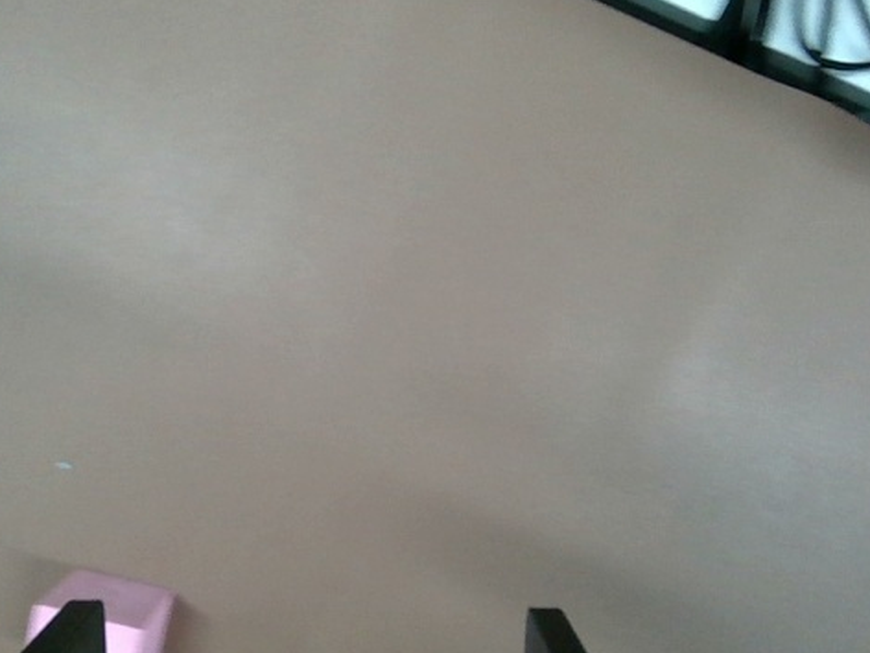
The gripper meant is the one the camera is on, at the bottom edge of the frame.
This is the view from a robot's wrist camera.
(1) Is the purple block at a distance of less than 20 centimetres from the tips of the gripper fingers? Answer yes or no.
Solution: no
